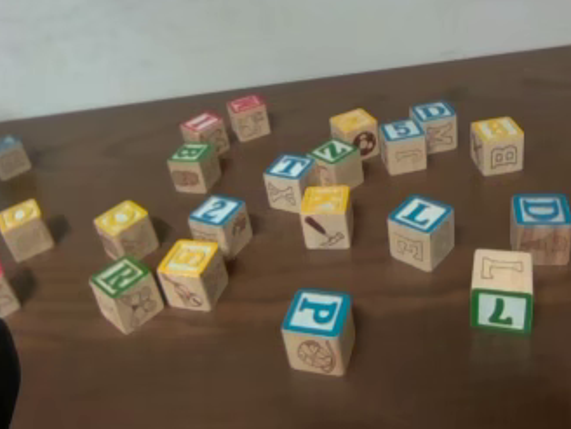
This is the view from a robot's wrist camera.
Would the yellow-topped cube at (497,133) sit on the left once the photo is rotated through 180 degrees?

Yes

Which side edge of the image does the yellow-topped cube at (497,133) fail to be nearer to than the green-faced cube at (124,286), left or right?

Left

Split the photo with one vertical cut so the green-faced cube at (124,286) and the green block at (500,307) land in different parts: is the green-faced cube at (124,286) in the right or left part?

Left

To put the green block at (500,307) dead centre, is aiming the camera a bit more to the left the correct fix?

No

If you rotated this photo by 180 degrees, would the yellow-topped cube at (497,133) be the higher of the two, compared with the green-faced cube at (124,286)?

No

